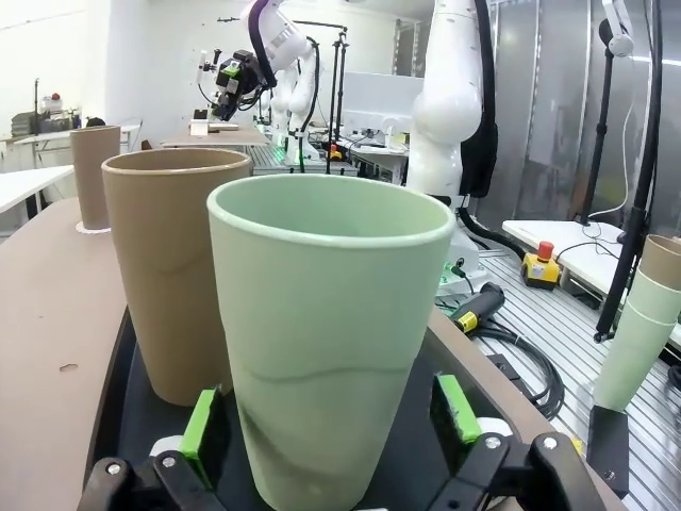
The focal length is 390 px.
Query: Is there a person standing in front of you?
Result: No, I don't see anyone in view.
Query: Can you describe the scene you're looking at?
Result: I'm in a bright workshop or lab, with a pale green cup right in front of me between my green-tipped gripper fingers and brown cups behind it on the left. White robot arms and tables stand in the background. On the right, a stack of cups and a yellow box with a red button sit near a ridged metal surface.
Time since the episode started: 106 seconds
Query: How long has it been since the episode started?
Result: 106 seconds.
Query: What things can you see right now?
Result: I can see green and brown cups, white robot arms, tables, black cables, and a yellow box with a red button.
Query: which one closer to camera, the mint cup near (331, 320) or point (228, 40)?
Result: That would be the mint cup near (331, 320).
